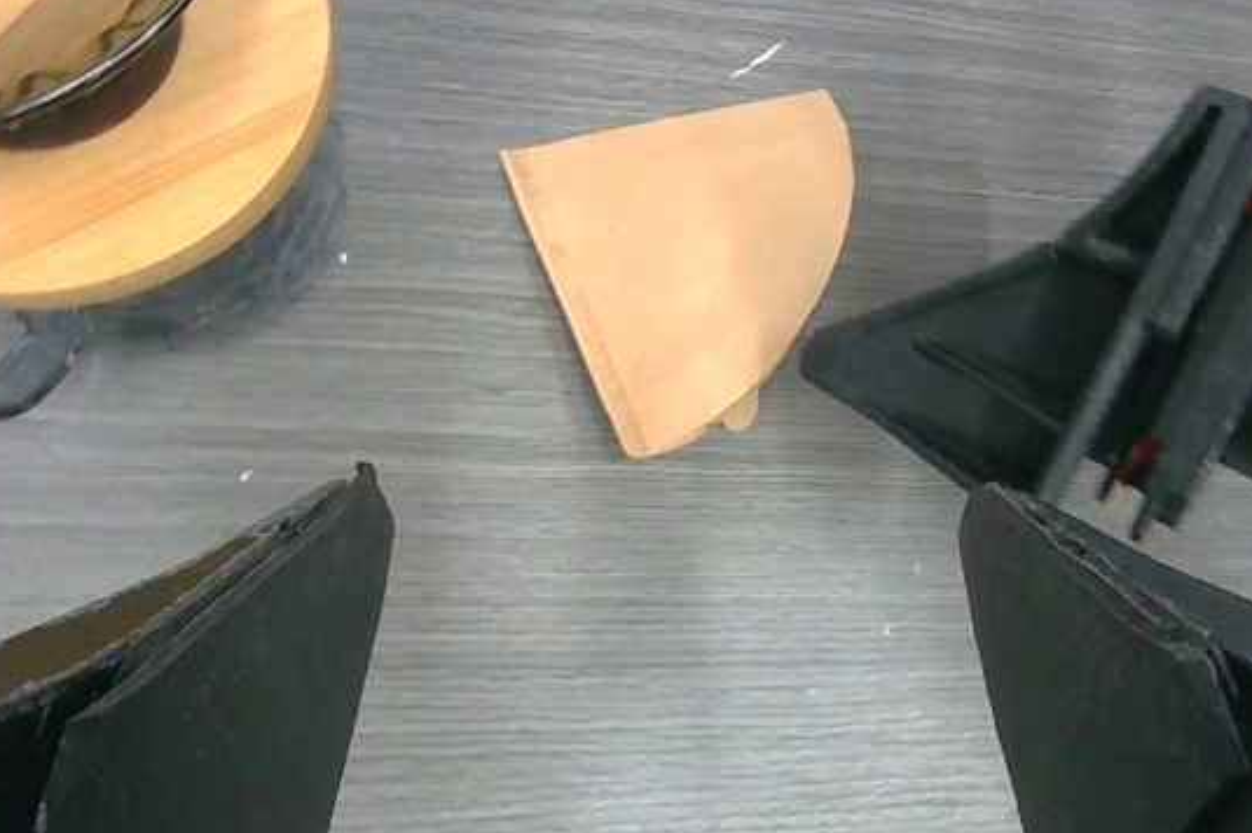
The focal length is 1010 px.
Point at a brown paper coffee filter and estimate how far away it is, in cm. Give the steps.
Location: (684, 211)
Endpoints: (670, 120), (733, 430)
Size in the image = sqrt((733 - 670)**2 + (430 - 120)**2) = 316 px
Real size ~ 10.9 cm
Depth = focal length * real size / size in the image = 1010 * 10.9 / 316 = 34.8 cm
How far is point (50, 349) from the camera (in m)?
0.271
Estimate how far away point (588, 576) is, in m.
0.313
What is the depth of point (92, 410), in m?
0.293
